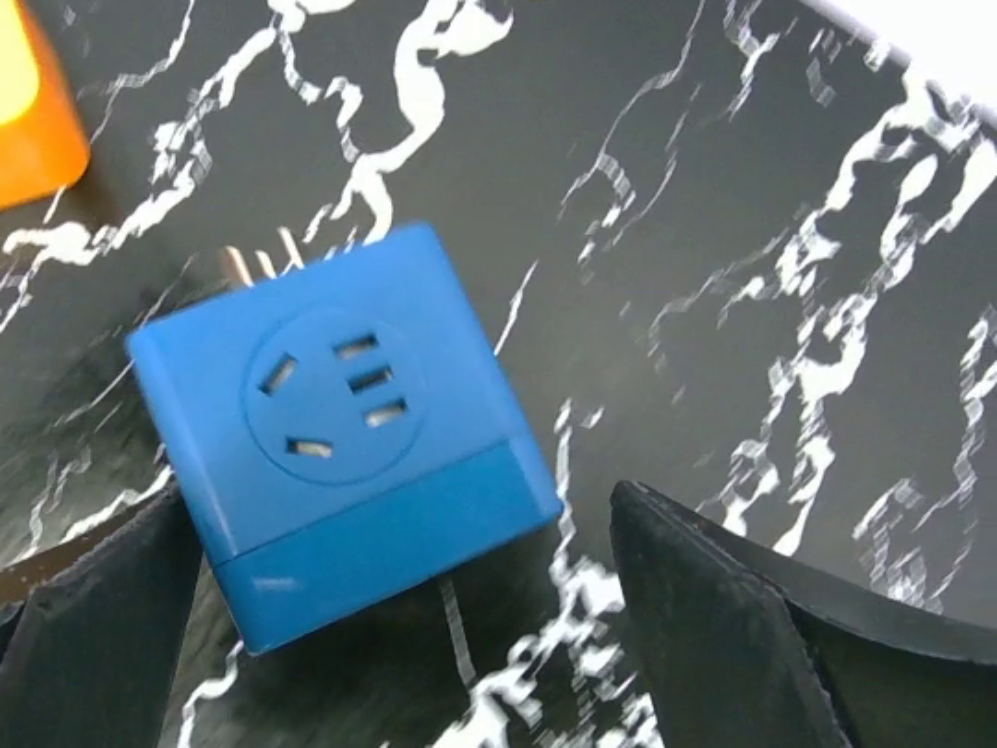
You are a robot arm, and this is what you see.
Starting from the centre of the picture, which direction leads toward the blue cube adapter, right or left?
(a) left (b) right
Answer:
(a)
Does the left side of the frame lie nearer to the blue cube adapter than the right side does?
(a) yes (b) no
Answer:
(a)
